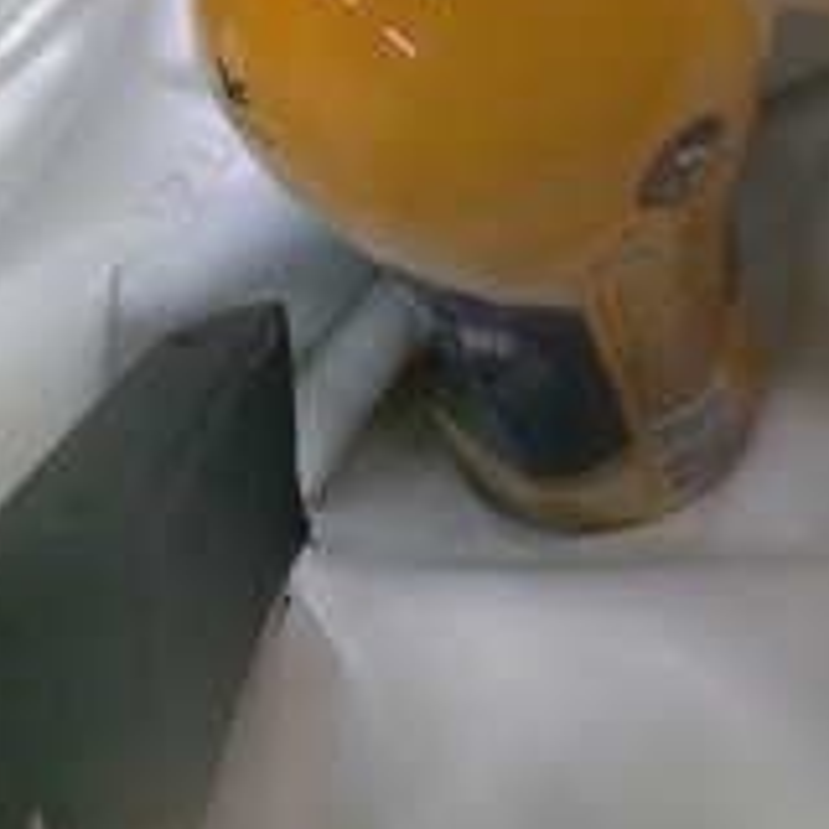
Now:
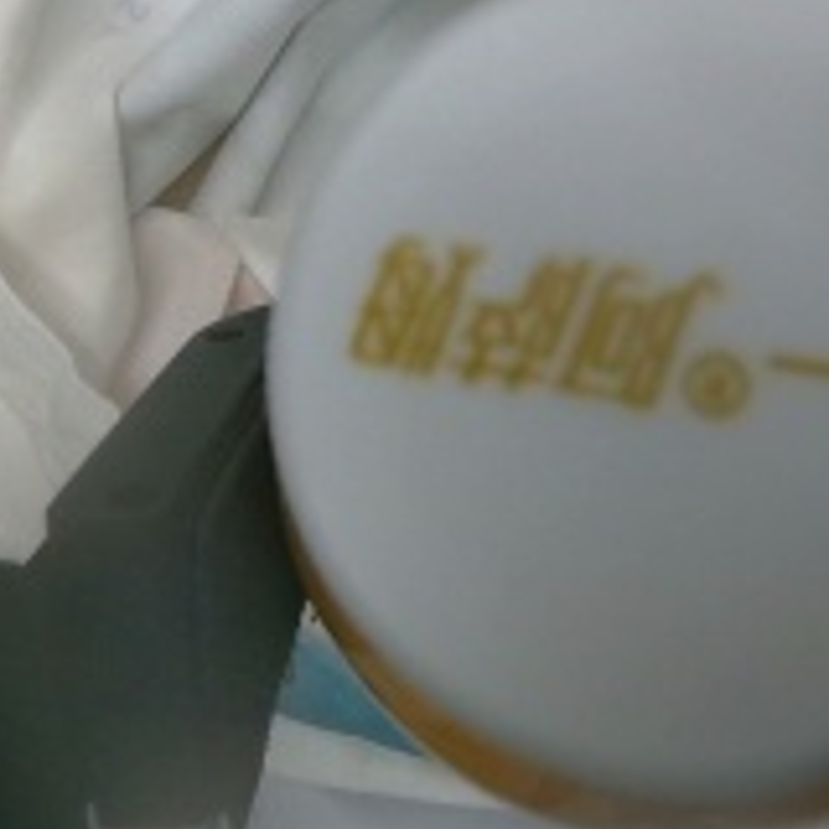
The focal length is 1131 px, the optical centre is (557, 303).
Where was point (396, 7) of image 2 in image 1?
hidden
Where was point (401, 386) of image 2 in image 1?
moved
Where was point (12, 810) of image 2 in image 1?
on the gripper
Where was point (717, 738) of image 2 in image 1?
out of view
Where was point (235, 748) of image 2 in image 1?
on the gripper
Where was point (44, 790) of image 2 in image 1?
on the gripper
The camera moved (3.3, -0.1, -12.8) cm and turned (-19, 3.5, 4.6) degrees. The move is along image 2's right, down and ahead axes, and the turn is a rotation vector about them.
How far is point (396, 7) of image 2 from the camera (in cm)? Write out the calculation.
Same point in image 1: hidden, so can't triangulate
Depth by eye ≈ 34.2 cm
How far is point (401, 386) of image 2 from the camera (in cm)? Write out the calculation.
Same point in image 1: it moved, so can't triangulate
Depth by eye ≈ 7.3 cm
